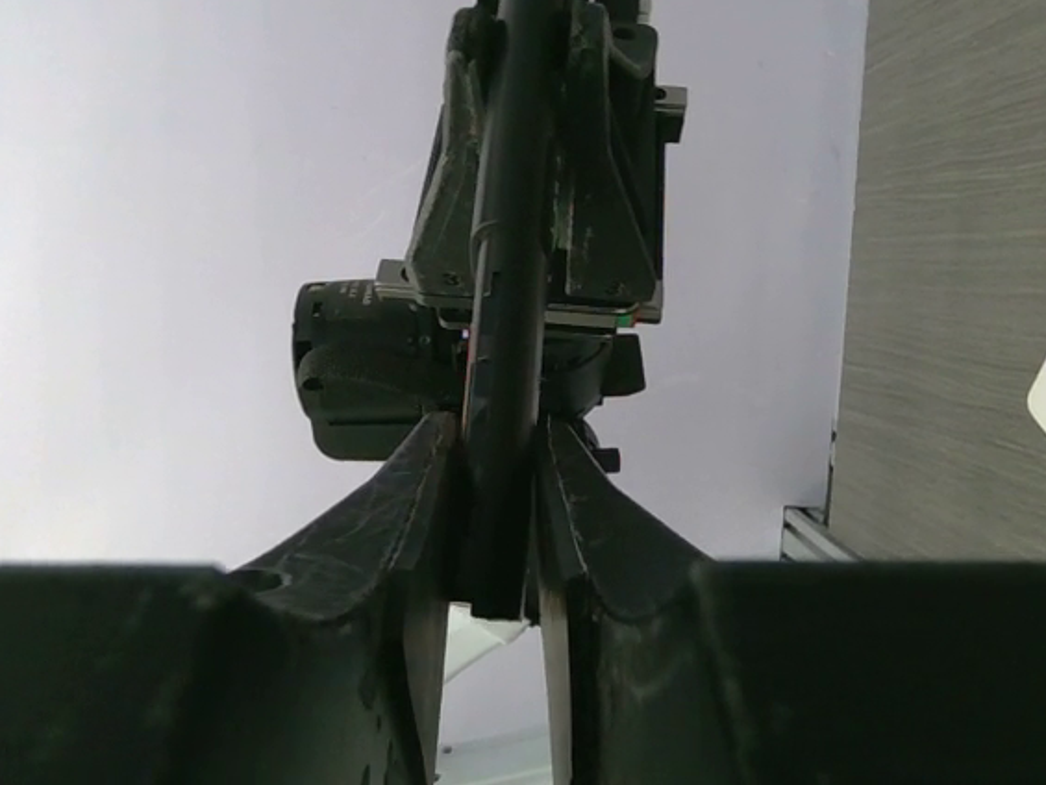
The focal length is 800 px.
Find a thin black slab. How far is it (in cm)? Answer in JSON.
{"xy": [515, 273], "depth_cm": 13.3}
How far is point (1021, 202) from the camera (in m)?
0.422
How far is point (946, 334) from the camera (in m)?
0.488
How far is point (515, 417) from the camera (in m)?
0.129
